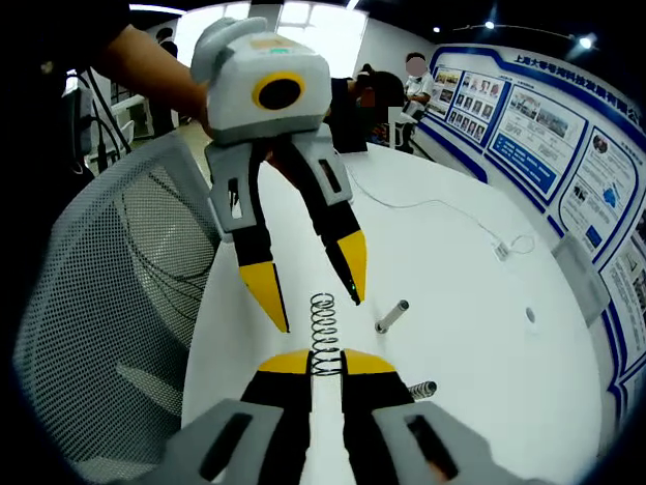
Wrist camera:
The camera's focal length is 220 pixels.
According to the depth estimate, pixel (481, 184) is 80.0 centimetres from the camera.
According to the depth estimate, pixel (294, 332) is 21.8 centimetres from the camera.
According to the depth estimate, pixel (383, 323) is 22.7 centimetres from the camera.
